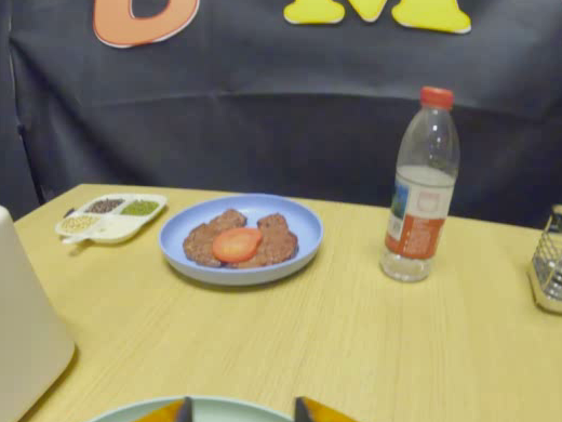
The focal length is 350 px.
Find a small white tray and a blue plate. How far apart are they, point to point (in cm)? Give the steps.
Small white tray: at (116, 227), depth ≈ 50.3 cm
Blue plate: at (255, 206), depth ≈ 52.3 cm
Gap in the image plane ≈ 21.5 cm
Depth gap = 52.3 − 50.3 = 2.0 cm
Straight-line distance = √(gap in the image plane² + depth gap²) = √(21.5² + 2.0²) = 21.6 cm
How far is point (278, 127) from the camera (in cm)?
64.7
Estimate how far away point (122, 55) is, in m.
0.627
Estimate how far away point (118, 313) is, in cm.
34.9
